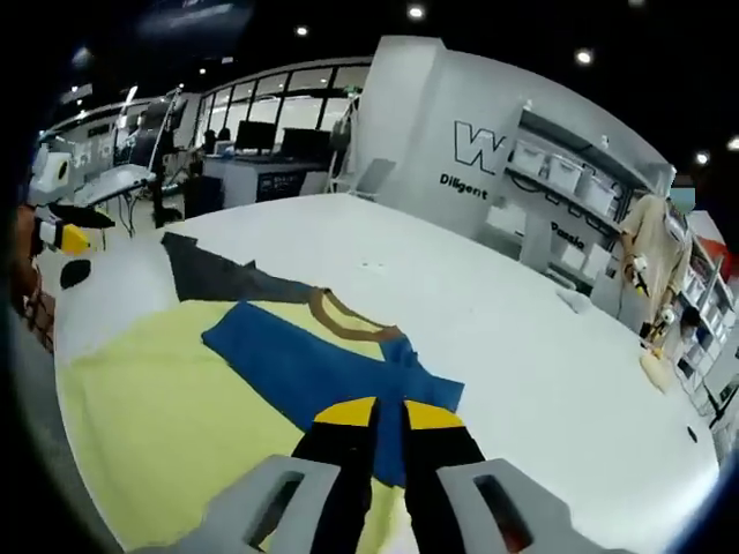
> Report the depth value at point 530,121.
1.47 m
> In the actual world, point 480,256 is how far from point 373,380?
0.66 m
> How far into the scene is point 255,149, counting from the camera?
2.23 m
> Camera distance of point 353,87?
2.64 m
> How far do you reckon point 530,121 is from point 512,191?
0.79 m
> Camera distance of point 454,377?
0.29 m
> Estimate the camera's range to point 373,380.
0.25 m
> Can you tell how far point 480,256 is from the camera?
0.78 m
